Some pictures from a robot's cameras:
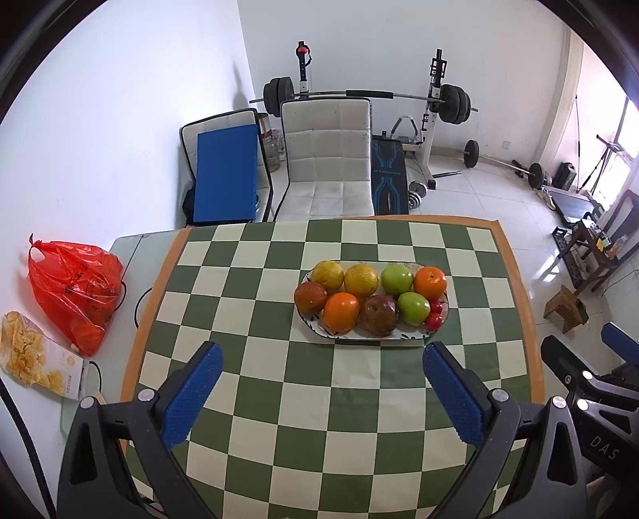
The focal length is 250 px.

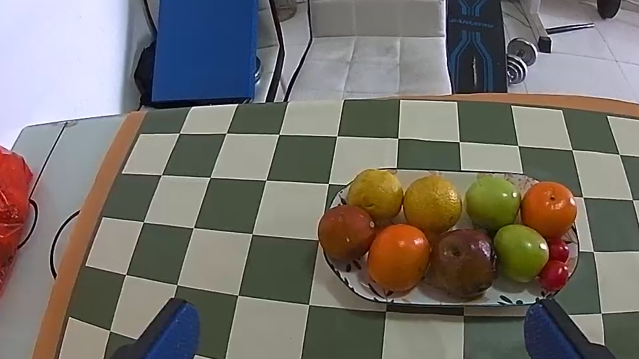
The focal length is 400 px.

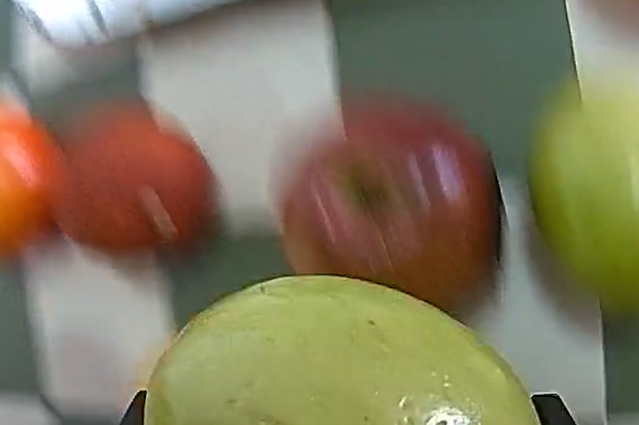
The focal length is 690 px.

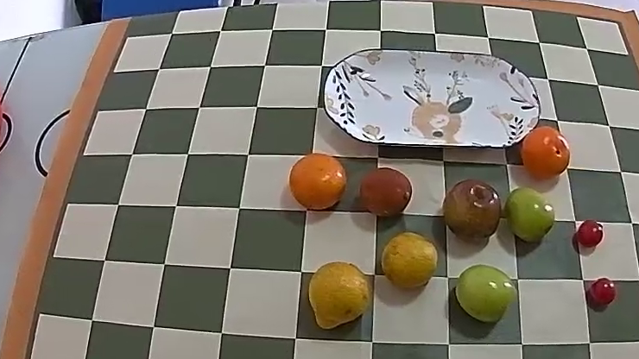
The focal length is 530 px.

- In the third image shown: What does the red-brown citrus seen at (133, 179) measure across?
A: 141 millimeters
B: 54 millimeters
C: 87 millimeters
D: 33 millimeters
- B: 54 millimeters
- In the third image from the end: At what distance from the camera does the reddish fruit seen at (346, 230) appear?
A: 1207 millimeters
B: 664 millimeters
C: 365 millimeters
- C: 365 millimeters
